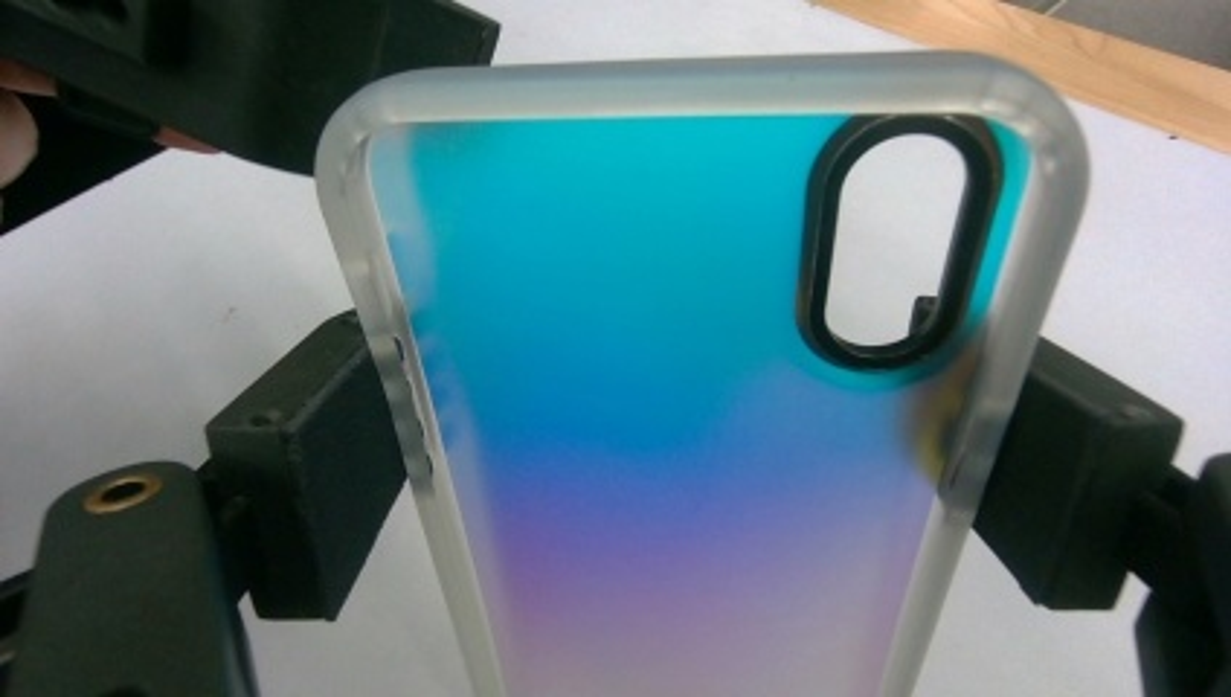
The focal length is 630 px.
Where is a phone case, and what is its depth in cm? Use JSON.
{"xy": [753, 582], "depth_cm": 8.4}
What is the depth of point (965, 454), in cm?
7.2
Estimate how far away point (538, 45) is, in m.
0.386
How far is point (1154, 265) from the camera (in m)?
0.250
